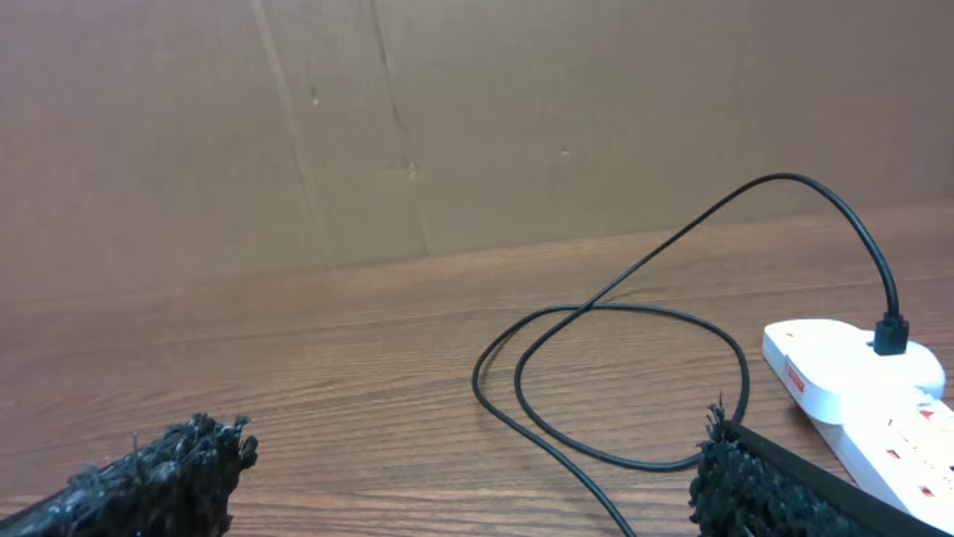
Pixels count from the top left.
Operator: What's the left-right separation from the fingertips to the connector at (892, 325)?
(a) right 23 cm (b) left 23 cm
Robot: a
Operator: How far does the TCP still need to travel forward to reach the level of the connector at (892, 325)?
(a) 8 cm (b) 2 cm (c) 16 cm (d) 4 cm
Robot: c
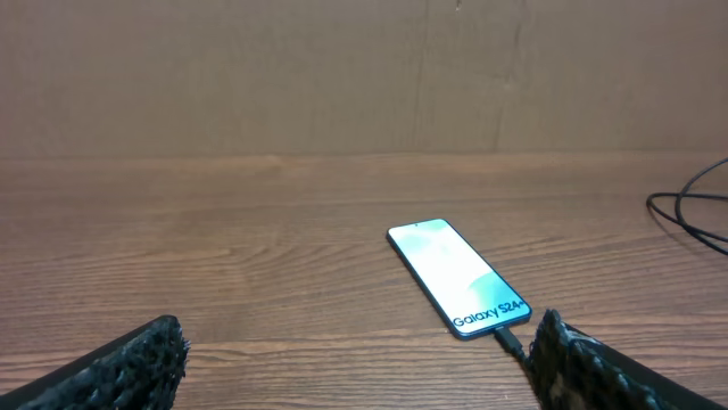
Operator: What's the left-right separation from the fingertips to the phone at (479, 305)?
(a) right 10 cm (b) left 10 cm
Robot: a
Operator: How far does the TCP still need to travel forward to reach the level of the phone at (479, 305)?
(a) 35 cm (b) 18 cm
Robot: b
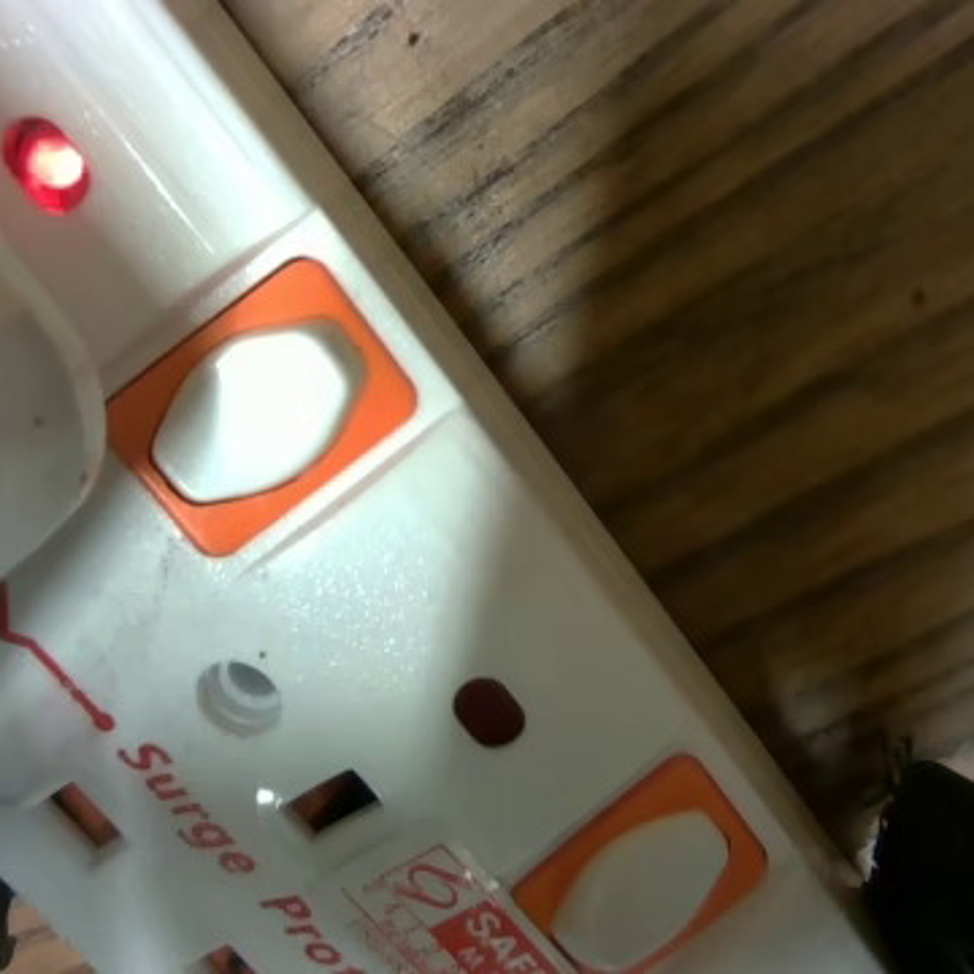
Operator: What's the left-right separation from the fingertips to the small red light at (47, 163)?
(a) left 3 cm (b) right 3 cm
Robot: a
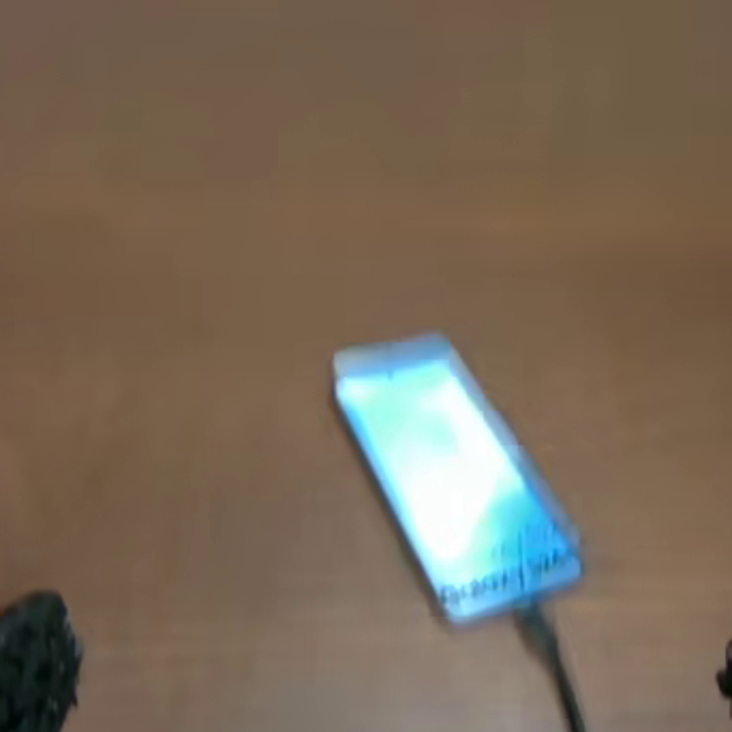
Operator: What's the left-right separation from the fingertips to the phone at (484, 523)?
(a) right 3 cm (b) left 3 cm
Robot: a
